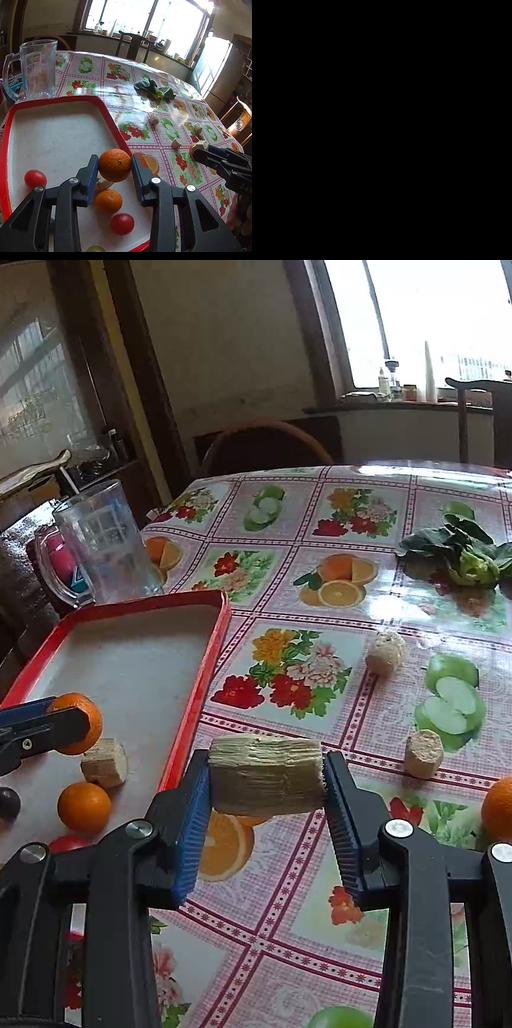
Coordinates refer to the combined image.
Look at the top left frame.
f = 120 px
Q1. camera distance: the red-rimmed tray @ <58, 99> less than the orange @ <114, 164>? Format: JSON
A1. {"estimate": false}

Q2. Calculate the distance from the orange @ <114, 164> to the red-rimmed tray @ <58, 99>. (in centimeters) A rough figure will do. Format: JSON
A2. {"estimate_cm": 20}

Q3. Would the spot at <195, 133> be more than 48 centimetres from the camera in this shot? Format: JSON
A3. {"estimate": false}

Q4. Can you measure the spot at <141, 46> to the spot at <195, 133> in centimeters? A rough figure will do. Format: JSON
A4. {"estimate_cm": 140}

